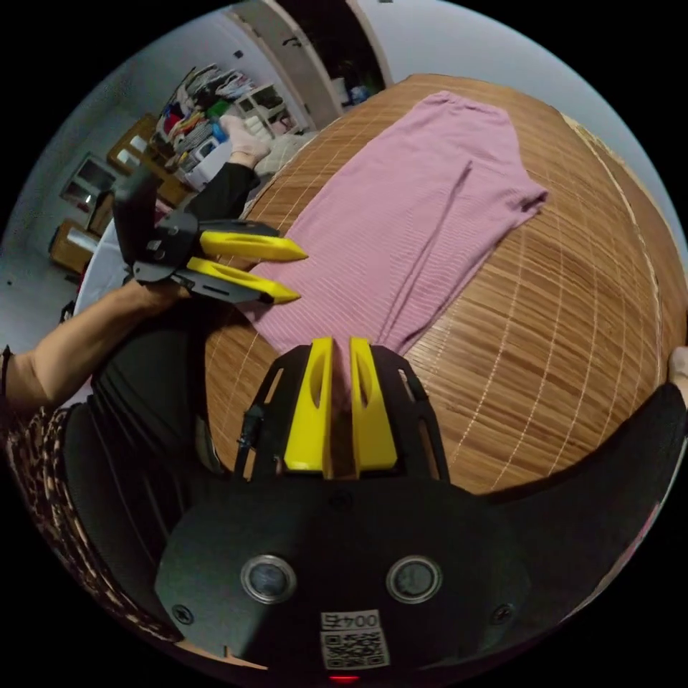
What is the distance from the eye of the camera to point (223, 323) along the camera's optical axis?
29.4cm

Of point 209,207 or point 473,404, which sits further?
point 209,207

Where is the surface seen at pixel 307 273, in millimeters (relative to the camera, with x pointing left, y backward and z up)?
(47, -237, 94)

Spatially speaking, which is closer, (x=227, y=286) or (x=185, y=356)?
(x=227, y=286)

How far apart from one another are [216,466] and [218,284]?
291 millimetres

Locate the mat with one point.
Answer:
(560,344)

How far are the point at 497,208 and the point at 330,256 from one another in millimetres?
233

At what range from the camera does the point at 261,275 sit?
0.848 ft

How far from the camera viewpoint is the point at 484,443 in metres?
0.160

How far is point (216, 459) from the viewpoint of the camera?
268 mm

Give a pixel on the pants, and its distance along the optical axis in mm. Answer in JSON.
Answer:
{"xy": [408, 216], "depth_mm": 204}

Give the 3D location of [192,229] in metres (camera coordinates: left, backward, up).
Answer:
(0.185, -0.174, 0.144)

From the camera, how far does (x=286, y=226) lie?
0.288 meters

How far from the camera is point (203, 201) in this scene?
0.353m

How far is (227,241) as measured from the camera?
19.6 cm

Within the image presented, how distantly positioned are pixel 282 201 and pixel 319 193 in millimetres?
101

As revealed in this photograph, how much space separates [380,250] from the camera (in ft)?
0.687

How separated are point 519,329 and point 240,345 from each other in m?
0.359

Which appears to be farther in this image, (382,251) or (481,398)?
(382,251)
